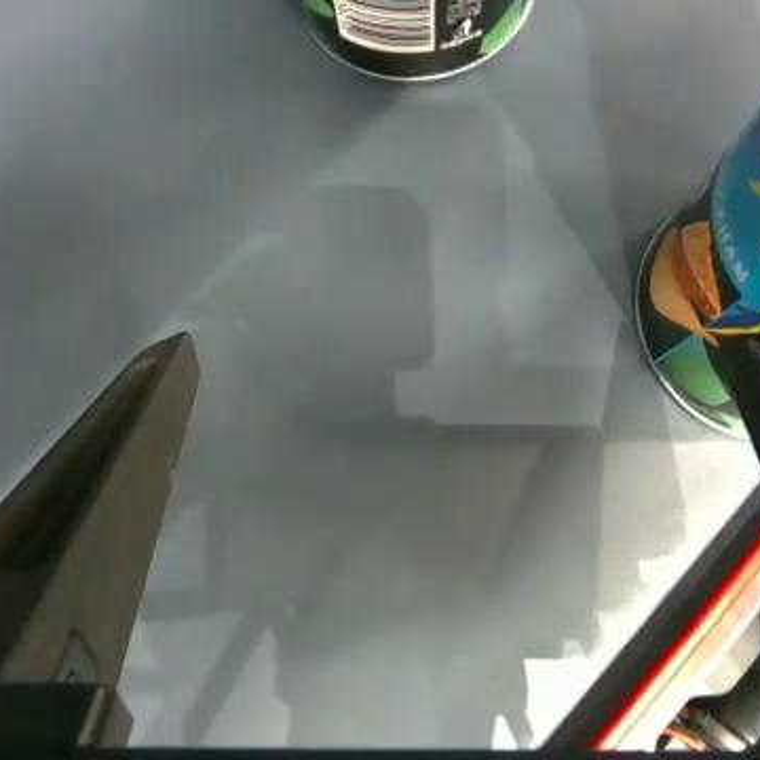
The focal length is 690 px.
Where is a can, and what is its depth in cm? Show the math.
Pixel: (410, 41)
Endpoints: (317, 41), (509, 41)
Apparent span = 509 - 317 = 192 px
Physical span ≈ 5.1 cm
Depth = focal length * physical span / apparent span = 690 * 5.1 / 192 = 18.3 cm
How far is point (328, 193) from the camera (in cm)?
18.5
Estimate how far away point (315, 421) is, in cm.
17.4
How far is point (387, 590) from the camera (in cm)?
16.5
